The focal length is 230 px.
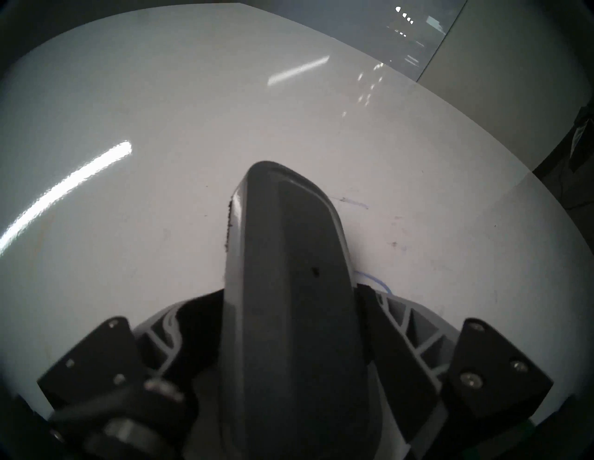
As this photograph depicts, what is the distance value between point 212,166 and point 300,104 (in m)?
0.140

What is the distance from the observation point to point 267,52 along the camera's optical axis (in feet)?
0.994

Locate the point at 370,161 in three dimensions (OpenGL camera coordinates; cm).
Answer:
(7.0, 6.2, -20.7)

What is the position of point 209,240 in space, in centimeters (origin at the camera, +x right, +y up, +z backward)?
(-4.4, -0.6, -11.4)

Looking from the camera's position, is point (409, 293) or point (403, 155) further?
point (403, 155)

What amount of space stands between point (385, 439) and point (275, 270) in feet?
0.308

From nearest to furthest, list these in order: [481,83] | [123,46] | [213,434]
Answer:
[213,434], [123,46], [481,83]

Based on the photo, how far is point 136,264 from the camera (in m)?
0.095

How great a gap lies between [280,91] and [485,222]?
262 millimetres

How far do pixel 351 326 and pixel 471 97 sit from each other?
1.957m

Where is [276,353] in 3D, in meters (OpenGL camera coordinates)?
(-0.005, -0.035, -0.060)

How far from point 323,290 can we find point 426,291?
0.095 m

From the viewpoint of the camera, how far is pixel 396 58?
1.412m

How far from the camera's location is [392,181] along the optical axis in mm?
200

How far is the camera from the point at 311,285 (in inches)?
3.14

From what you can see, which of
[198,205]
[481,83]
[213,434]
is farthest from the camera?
[481,83]

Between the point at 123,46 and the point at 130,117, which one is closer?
the point at 130,117

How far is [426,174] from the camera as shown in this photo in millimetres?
230

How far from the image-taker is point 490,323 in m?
0.141

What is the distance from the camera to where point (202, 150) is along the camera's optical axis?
14.8 centimetres

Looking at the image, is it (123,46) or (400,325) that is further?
(123,46)

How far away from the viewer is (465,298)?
0.147m

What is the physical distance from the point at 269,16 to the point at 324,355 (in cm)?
72.2
